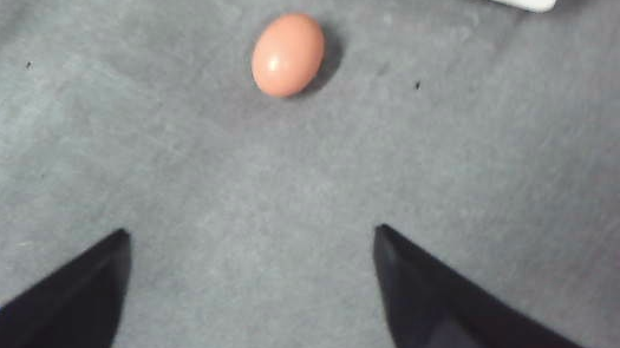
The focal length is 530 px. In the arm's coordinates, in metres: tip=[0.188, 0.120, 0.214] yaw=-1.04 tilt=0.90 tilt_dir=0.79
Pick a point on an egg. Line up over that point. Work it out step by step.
Egg: at (287, 53)
Where the gripper would land: (362, 335)
Gap right in the picture: about -0.027 m
Gap up in the picture: about 0.158 m
Picture right, in the arm's axes = (cos(yaw), sin(yaw)) = (cos(-1.04), sin(-1.04)) = (0.506, -0.862)
Picture up, in the arm's axes = (-sin(yaw), cos(yaw)) = (0.862, 0.506)
Move = gap right * picture right + gap up * picture up = -0.027 * (0.506, -0.862) + 0.158 * (0.862, 0.506) = (0.123, 0.103) m
Goal = tip + move = (0.188, 0.120) + (0.123, 0.103) = (0.311, 0.223) m
Length of the move = sqrt(0.123^2 + 0.103^2) = 0.160 m
Lined up before the move (within 0.02 m)? 0.160 >= 0.02, so no
